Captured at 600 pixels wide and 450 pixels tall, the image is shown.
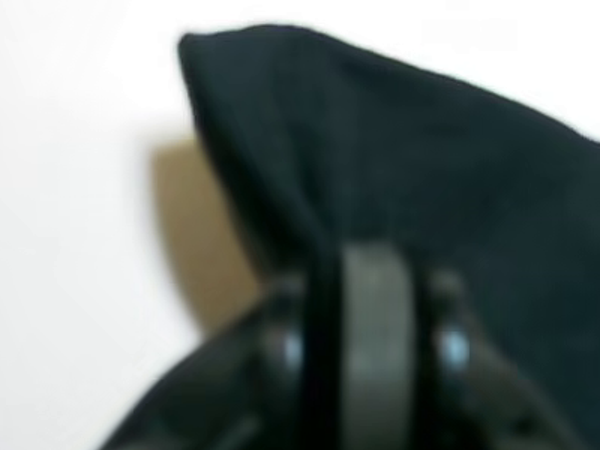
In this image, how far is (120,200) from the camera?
5.56 inches

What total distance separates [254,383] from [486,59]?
0.277ft

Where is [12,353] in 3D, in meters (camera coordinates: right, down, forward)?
(-0.046, 0.021, 0.133)

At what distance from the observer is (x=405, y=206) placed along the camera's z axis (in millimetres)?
135

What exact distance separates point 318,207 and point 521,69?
0.164 ft

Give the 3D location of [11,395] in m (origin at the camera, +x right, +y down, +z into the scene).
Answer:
(-0.046, 0.028, 0.130)

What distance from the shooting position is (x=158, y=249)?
139 millimetres

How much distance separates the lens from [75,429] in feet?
0.422

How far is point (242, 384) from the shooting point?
0.093 meters

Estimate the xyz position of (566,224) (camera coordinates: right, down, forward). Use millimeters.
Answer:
(46, 0, 140)

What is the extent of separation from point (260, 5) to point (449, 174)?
47 mm

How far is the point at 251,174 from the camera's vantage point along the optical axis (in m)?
0.128

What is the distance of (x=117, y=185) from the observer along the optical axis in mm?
142

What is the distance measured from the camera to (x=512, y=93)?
14.9 cm

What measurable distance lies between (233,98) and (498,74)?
50 mm

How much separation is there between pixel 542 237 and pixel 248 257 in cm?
5.0

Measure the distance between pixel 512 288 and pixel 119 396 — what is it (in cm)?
6.7

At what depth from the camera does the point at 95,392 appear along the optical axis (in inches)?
5.14
